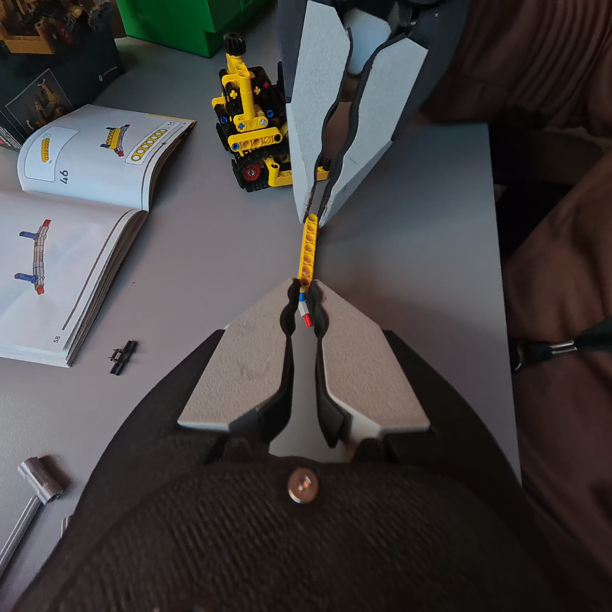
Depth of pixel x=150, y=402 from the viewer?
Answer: 69 mm
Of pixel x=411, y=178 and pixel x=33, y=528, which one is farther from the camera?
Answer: pixel x=411, y=178
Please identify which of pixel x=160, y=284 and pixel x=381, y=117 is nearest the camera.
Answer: pixel x=381, y=117
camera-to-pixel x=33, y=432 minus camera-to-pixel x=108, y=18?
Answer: -86 mm
